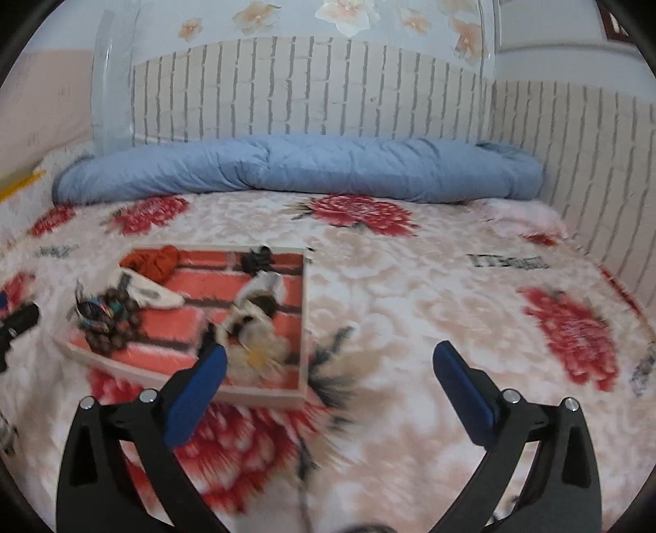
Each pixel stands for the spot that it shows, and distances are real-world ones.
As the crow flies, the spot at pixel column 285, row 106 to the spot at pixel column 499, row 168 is 881 millimetres.
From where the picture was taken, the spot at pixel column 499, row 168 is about 649 millimetres away.
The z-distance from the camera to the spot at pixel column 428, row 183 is 691 millimetres.
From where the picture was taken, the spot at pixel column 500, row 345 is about 262 millimetres away.
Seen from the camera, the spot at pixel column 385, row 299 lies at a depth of 334 millimetres.
